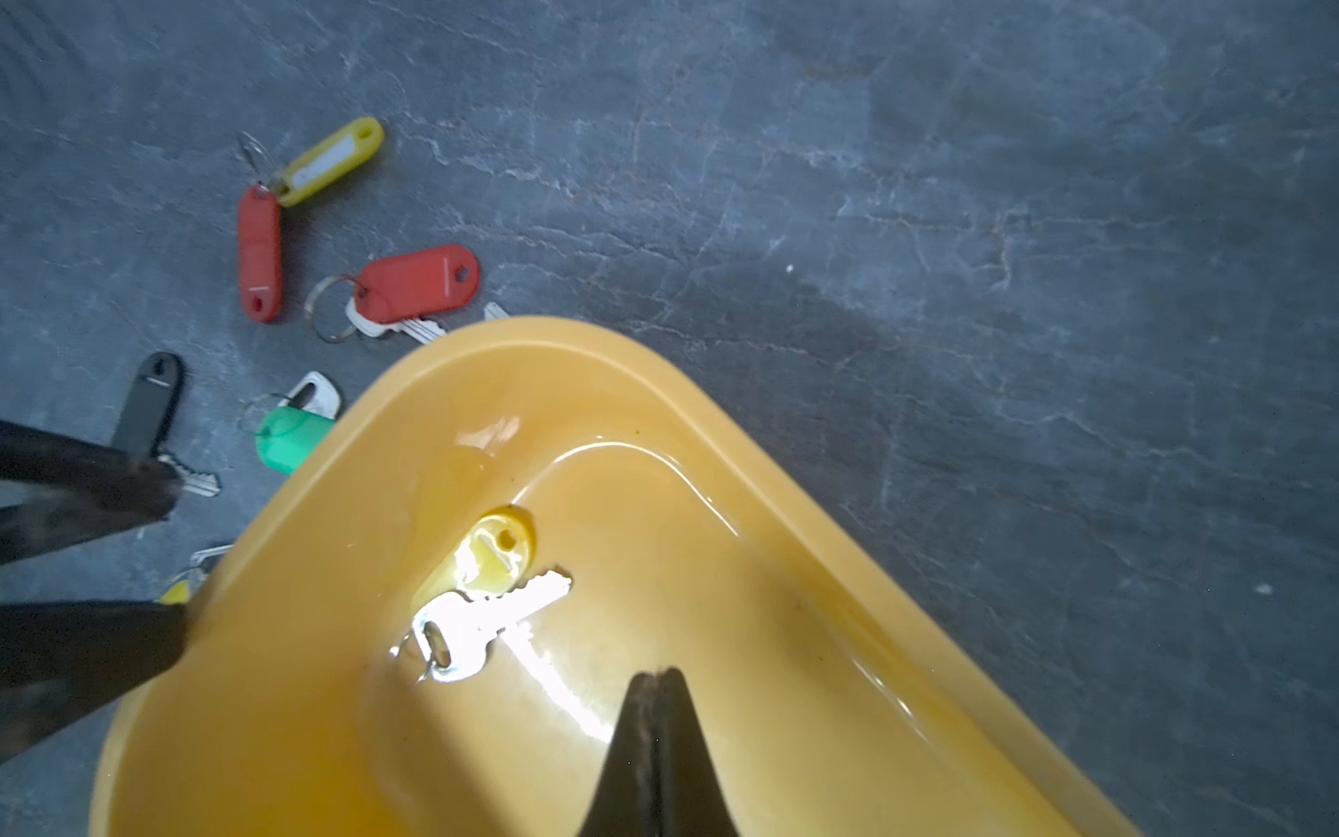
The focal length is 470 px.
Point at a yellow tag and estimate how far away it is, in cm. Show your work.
Position in the image: (341, 152)
Edge pixels: (276, 194), (381, 126)
Size in the image = sqrt((381 - 276)^2 + (194 - 126)^2) = 125 px
True size ≈ 4.8 cm
Distance from the camera = focal length * true size / size in the image = 470 * 4.8 / 125 = 18.0 cm
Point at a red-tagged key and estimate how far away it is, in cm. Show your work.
Position in the image: (411, 286)
Edge pixels: (410, 254), (423, 315)
Size in the image = sqrt((423 - 410)^2 + (315 - 254)^2) = 62 px
True size ≈ 2.2 cm
Distance from the camera = focal length * true size / size in the image = 470 * 2.2 / 62 = 16.7 cm
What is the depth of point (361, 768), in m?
0.14
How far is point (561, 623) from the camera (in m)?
0.14
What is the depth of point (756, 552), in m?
0.14
